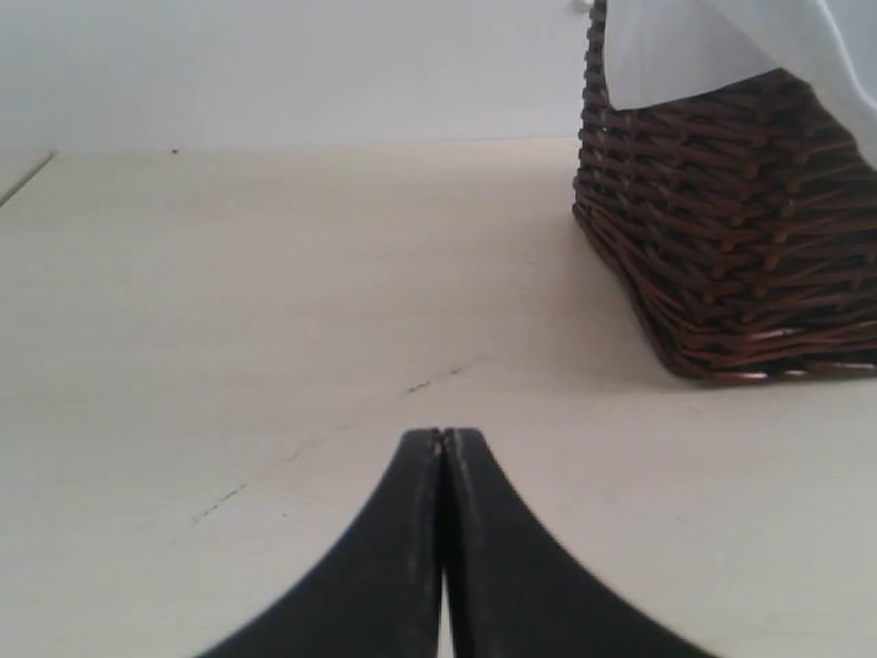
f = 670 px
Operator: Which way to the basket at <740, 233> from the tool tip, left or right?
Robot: right
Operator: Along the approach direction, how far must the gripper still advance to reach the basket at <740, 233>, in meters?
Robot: 0.234 m
